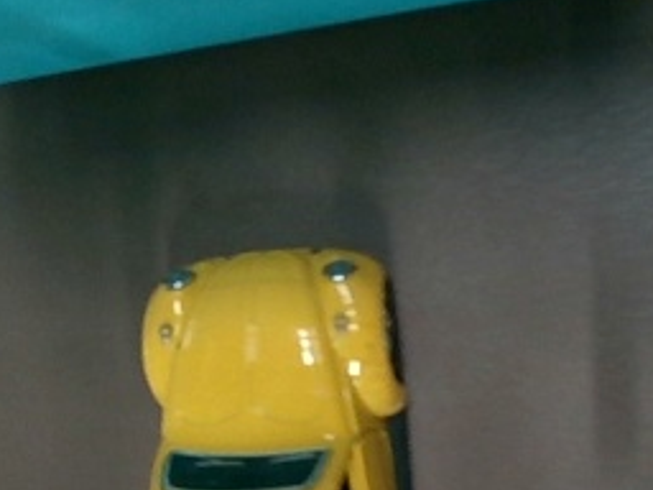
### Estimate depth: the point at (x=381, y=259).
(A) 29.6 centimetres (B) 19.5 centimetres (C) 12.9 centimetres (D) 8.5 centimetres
(B) 19.5 centimetres

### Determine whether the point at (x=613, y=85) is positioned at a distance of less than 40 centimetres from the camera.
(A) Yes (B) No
(A) Yes

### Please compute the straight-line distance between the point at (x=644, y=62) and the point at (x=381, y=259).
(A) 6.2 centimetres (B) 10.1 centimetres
(A) 6.2 centimetres

